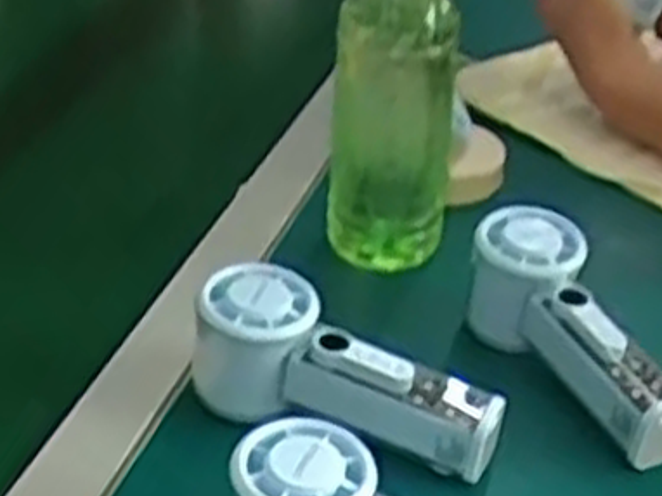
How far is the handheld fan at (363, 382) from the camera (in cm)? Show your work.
Opposite edges: (196, 327), (505, 408)
Physical size ≈ 15.1 cm
Size in the image = sqrt((505 - 196)^2 + (408 - 327)^2) = 319 px
Focal length ≈ 1260 px
Distance from the camera = focal length * physical size / size in the image = 1260 * 15.1 / 319 = 59.6 cm
